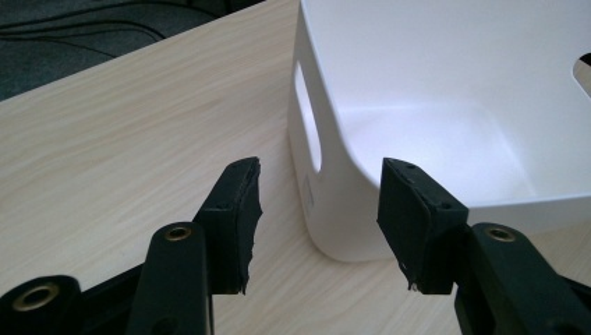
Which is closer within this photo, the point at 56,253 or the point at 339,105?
the point at 56,253

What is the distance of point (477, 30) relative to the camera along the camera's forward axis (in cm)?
28.4

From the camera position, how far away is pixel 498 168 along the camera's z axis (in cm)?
30.8

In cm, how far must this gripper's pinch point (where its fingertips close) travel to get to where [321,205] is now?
8.3

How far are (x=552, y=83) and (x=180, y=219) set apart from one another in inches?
14.24

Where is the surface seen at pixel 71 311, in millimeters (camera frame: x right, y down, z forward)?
(-41, 27, 56)

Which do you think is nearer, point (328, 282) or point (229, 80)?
point (328, 282)

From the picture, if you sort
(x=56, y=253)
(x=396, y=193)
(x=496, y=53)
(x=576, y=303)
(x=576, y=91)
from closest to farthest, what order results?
(x=576, y=303), (x=396, y=193), (x=56, y=253), (x=576, y=91), (x=496, y=53)

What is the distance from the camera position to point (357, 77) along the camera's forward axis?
29.7 cm

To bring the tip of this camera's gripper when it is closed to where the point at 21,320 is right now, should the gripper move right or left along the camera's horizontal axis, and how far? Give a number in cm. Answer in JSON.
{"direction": "left", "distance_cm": 5.6}

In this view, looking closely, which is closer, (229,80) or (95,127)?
(95,127)

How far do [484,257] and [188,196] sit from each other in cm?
24.5

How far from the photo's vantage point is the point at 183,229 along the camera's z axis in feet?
0.233

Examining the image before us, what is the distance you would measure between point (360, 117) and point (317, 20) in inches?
4.39

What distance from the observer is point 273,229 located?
261 mm

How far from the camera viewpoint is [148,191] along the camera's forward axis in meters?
0.265

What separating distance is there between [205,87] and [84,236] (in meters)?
0.181

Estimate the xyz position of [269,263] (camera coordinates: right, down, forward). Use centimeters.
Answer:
(-2.1, 7.8, 24.8)

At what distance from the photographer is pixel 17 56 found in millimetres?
1123

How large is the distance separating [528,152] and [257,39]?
0.323 metres

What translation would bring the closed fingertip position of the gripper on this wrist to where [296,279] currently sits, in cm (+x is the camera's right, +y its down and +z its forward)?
(-0.9, 8.3, 13.0)

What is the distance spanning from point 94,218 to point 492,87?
0.410m

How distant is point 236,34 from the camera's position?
1.216 feet

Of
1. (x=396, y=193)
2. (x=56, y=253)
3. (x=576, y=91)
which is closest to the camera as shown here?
(x=396, y=193)

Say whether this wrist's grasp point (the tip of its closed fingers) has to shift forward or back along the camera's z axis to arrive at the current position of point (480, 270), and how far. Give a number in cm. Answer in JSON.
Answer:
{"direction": "back", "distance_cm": 5.2}

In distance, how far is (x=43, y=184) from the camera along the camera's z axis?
257mm

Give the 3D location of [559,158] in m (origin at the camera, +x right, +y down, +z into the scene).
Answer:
(0.245, -0.009, 0.278)
